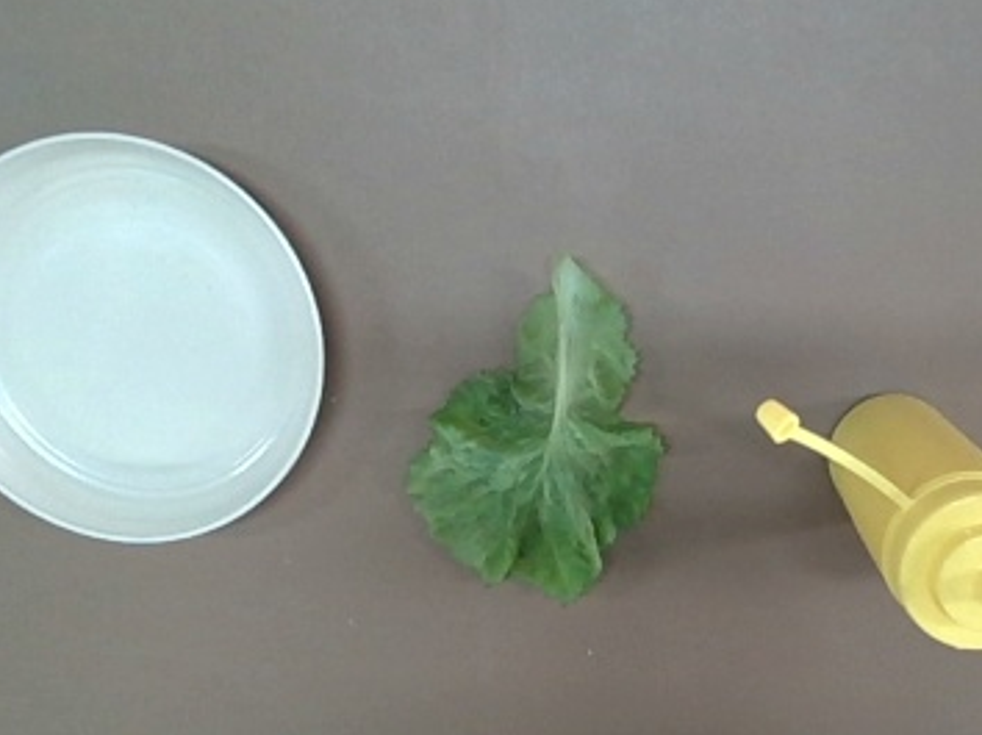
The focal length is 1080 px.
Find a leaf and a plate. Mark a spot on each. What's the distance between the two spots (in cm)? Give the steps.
Leaf: pixel (531, 475), depth ≈ 53.2 cm
Plate: pixel (117, 342), depth ≈ 53.1 cm
Difference in the image plane ≈ 21.6 cm
Depth difference = 53.2 − 53.1 = 0.1 cm
Straight-line distance = √(difference in the image plane² + depth difference²) = √(21.6² + 0.1²) = 21.6 cm
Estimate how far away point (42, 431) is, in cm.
54.0
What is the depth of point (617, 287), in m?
0.528
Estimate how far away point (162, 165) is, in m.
0.499
